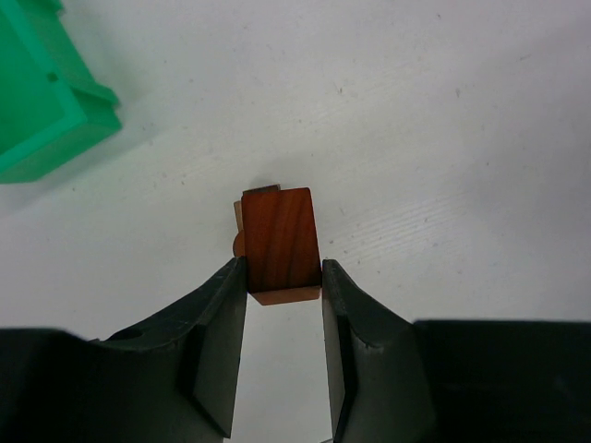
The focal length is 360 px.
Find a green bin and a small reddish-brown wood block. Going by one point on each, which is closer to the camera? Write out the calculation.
Green bin: pixel (33, 103), depth: about 33.0 cm
Small reddish-brown wood block: pixel (282, 254), depth: about 14.8 cm
Compare the depths: 14.8 < 33.0
Closer: small reddish-brown wood block
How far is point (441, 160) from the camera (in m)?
0.319
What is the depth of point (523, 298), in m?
0.334
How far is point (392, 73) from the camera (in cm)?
31.4
